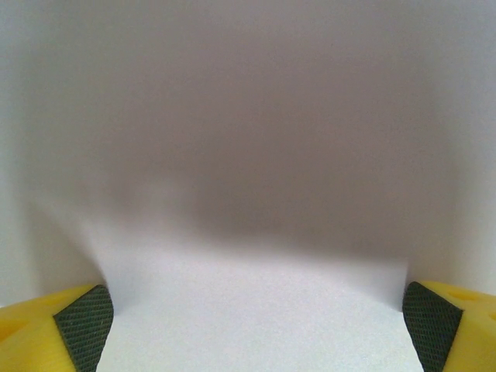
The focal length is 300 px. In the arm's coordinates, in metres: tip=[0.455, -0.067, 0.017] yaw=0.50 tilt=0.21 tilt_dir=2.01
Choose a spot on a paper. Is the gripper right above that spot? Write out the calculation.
Paper: pixel (255, 310)
Going straight down, the gripper lands at: (256, 292)
Offset right in the image ~ 0.000 m
Offset up in the image ~ -0.007 m
Image right, in the arm's axes = (cos(yaw), sin(yaw)) = (cos(0.50), sin(0.50)) = (0.878, 0.479)
Image up, in the arm's axes = (-sin(yaw), cos(yaw)) = (-0.479, 0.878)
Move = offset right * image right + offset up * image up = 0.000 * (0.878, 0.479) + (-0.007) * (-0.479, 0.878) = (0.003, -0.006) m
Target = tip + move = (0.455, -0.067) + (0.003, -0.006) = (0.458, -0.073) m
Distance to move = sqrt(0.003**2 + (-0.006)**2) = 0.007 m
Lined up (within 0.02 m)? 0.007 < 0.02, so yes
